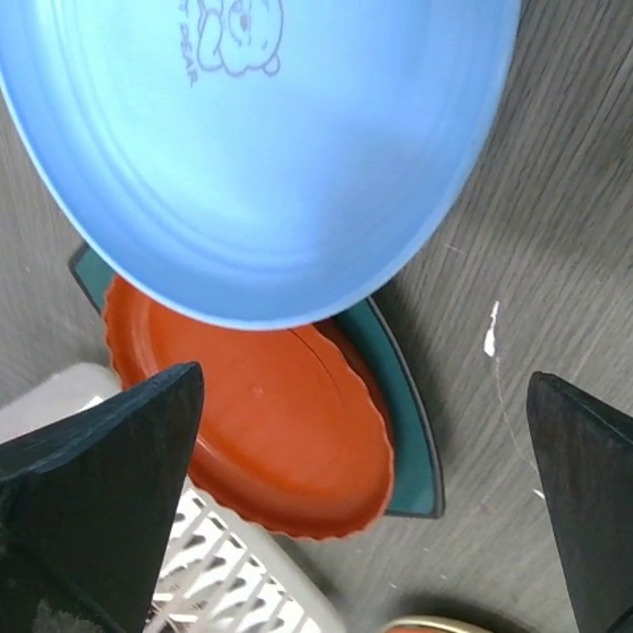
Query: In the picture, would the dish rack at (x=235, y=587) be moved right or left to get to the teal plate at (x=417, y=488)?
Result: Right.
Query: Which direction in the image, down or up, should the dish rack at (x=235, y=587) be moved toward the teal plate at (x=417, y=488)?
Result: Up.
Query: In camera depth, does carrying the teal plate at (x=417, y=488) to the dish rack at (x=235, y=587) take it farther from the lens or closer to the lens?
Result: Farther.
